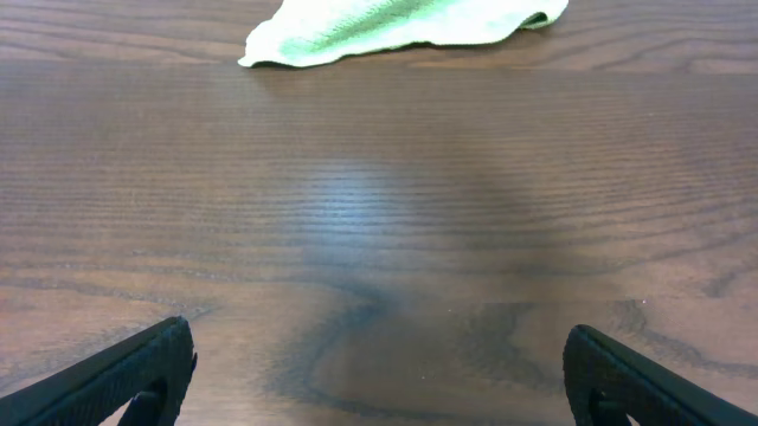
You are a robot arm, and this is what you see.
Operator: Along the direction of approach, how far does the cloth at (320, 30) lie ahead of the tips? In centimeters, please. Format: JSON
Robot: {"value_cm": 23.0}
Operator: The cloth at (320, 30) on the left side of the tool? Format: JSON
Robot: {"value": true}
